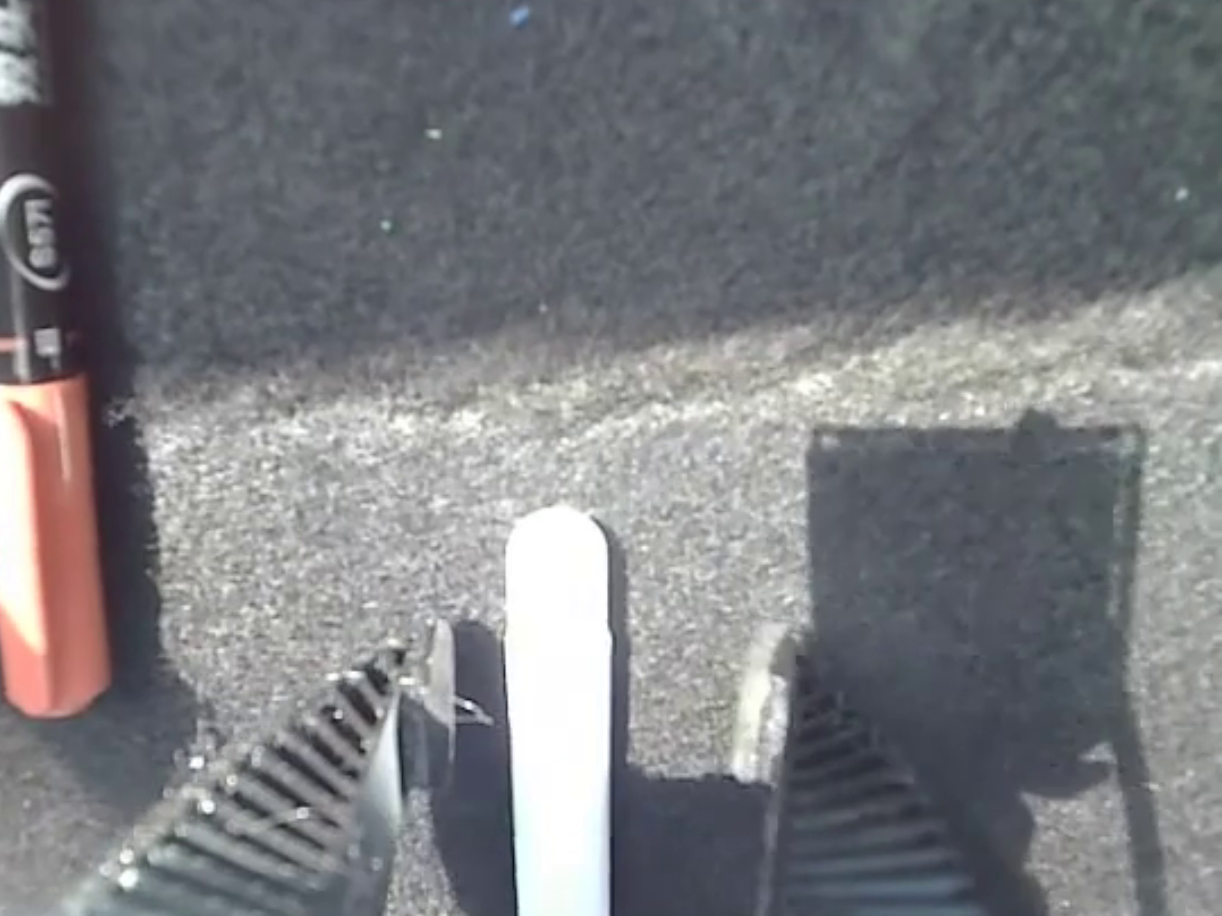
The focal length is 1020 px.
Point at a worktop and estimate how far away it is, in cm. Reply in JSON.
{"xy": [792, 191], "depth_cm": 11.5}
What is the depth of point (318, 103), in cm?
11.4
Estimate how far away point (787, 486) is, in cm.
12.6
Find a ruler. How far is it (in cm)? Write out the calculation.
Pixel: (558, 874)
Edges: (510, 786), (610, 779)
Size in pixels = sqrt((610 - 510)^2 + (786 - 779)^2) = 100 px
Actual size ≈ 1.3 cm
Depth = focal length * actual size / size in pixels = 1020 * 1.3 / 100 = 13.3 cm
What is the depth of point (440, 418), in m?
0.12
